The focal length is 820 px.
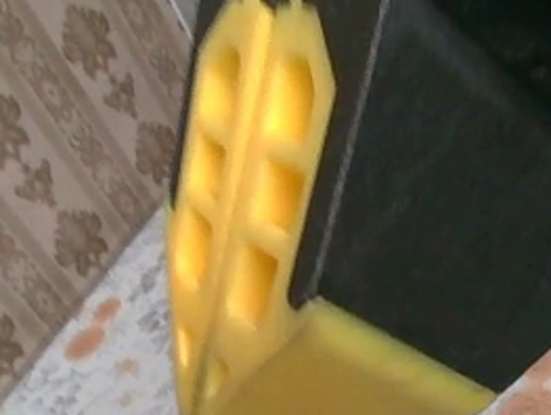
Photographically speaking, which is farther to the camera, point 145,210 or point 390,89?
point 145,210

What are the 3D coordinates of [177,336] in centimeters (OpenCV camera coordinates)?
(-1.5, 2.0, 12.6)

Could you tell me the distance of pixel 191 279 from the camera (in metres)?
0.126

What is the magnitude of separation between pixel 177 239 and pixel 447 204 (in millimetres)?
48

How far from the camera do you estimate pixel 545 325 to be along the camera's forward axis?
0.355 ft

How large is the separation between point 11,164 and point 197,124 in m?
0.683

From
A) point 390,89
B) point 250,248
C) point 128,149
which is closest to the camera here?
point 390,89

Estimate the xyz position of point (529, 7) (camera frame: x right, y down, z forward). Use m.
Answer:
(0.031, -0.024, 0.102)

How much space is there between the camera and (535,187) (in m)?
0.100

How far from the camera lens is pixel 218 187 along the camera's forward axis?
123 mm

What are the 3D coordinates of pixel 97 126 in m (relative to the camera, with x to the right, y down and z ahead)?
(-0.177, -0.078, 0.847)

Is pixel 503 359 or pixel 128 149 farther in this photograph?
pixel 128 149

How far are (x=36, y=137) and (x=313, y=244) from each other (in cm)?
73.6

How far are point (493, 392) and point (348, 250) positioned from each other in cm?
3.4

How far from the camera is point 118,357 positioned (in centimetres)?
68.6

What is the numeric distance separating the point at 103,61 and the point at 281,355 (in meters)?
0.795

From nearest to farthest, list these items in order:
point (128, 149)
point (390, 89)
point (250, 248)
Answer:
point (390, 89), point (250, 248), point (128, 149)

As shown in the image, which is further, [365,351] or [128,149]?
[128,149]

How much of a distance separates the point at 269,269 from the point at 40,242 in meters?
0.715

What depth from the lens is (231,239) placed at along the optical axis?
112 millimetres

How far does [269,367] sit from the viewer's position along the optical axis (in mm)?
100

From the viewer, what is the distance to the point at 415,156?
0.091 meters

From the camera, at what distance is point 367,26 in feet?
0.287
